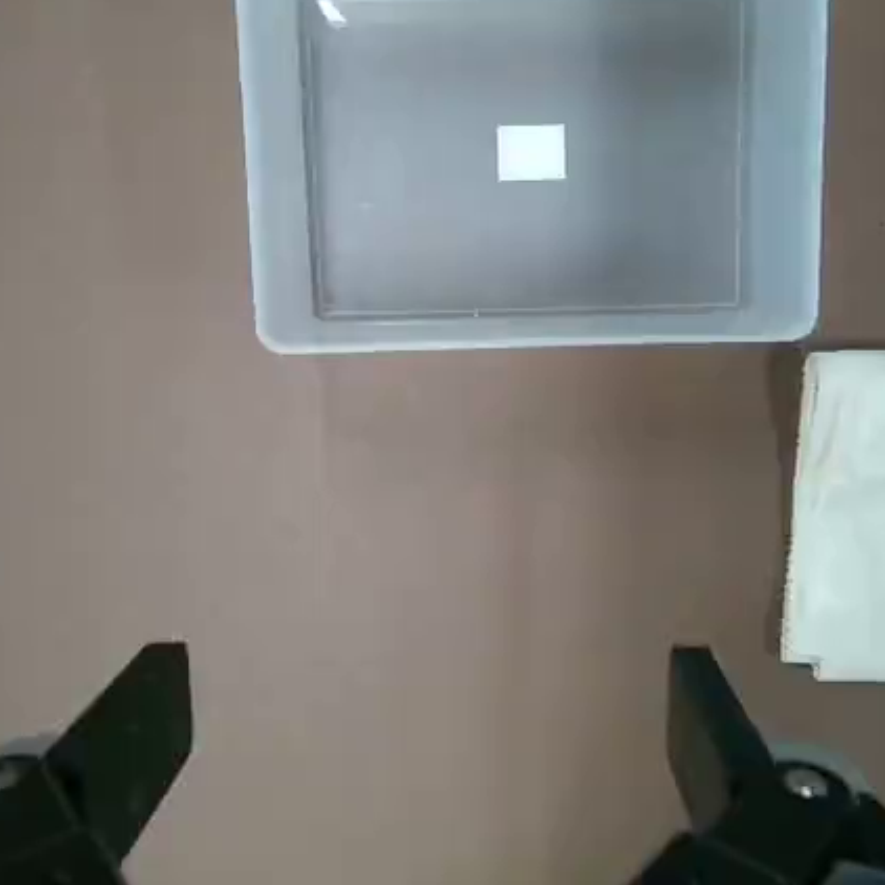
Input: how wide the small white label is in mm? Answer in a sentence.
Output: Width-wise, the small white label comes in at 46 mm.
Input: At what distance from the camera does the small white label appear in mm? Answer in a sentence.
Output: Along the camera's viewing axis, the small white label is 553 mm out.
